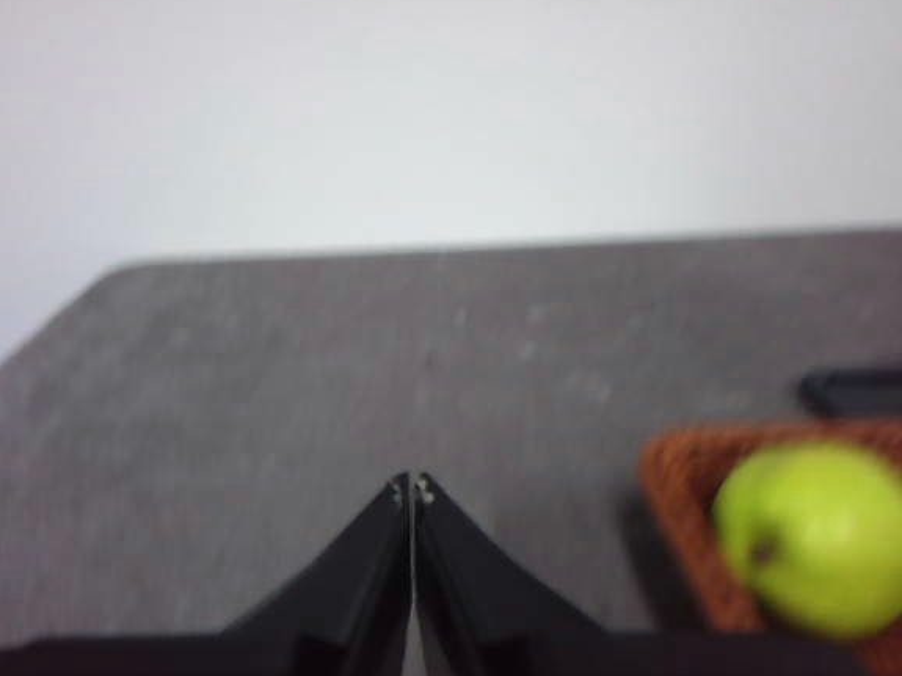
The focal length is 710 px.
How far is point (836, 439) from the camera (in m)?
0.32
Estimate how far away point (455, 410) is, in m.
0.48
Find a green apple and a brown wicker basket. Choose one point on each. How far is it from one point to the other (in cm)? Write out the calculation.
Green apple: pixel (805, 510), depth ≈ 25.2 cm
Brown wicker basket: pixel (684, 463), depth ≈ 31.7 cm
Difference across the image ≈ 1.8 cm
Depth difference = 31.7 − 25.2 = 6.5 cm
Straight-line distance = √(difference across the image² + depth difference²) = √(1.8² + 6.5²) = 6.7 cm
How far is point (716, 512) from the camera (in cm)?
27.9
